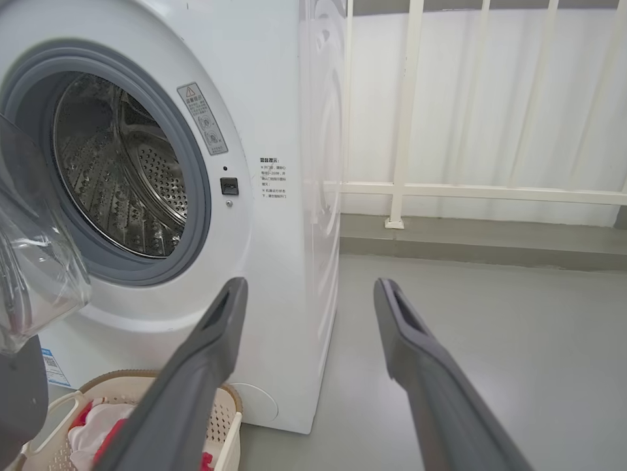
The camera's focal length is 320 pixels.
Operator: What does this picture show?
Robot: A gripper reaches toward a white front-loading washing machine with its door open, beside a basket of red and white cloth and a pale railing on a grey floor.
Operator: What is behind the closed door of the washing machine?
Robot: The door is actually open.
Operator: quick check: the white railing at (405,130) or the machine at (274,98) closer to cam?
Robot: machine
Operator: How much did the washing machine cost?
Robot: The photo doesn't show its price, so I can't tell.
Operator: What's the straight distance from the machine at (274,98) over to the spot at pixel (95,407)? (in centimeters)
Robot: 55.4
